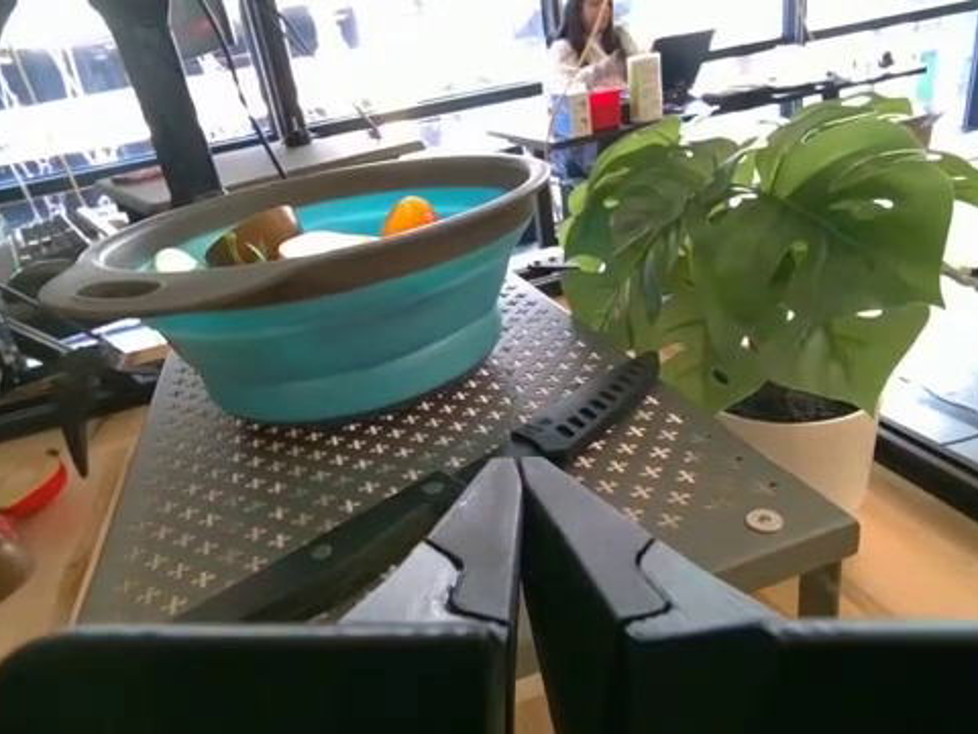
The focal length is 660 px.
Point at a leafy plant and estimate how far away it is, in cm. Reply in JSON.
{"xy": [756, 245], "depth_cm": 25.1}
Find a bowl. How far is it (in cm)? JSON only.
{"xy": [331, 335], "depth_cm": 23.1}
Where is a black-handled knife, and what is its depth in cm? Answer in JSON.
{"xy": [316, 578], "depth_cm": 17.8}
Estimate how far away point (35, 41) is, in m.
2.96
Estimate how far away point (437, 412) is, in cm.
27.2
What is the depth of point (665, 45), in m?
2.51
